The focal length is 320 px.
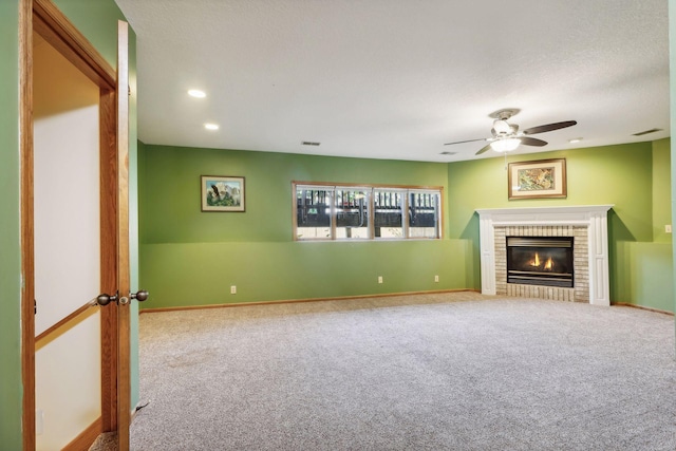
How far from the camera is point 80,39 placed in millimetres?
1441

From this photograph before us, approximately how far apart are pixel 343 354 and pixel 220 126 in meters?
3.05

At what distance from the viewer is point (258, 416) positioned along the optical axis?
6.79 ft

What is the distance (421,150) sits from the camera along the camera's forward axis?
17.6 ft

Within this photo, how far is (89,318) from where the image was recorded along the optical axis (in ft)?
6.18

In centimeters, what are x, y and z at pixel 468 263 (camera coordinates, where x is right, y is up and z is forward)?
(249, -73, 611)

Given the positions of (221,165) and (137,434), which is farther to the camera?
(221,165)

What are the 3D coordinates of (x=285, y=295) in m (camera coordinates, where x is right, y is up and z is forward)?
(-0.86, -1.15, 5.26)

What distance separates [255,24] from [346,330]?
319cm

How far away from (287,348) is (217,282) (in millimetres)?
2203

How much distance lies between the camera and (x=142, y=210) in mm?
4770

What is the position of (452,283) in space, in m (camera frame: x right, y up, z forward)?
(2.19, -1.11, 6.09)

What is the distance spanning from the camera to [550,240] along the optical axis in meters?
5.48

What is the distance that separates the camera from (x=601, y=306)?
4.90 meters

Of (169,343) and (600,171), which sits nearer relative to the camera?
(169,343)

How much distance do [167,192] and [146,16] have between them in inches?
134

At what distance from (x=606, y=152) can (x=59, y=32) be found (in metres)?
6.65

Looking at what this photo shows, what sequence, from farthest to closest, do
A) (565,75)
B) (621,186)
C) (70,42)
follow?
(621,186), (565,75), (70,42)

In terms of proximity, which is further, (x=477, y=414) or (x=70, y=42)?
(x=477, y=414)

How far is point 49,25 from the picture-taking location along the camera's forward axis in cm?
124

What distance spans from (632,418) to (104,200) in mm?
3541

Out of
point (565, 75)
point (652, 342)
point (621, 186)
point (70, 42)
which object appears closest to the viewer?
point (70, 42)

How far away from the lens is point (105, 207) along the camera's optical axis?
1.90m
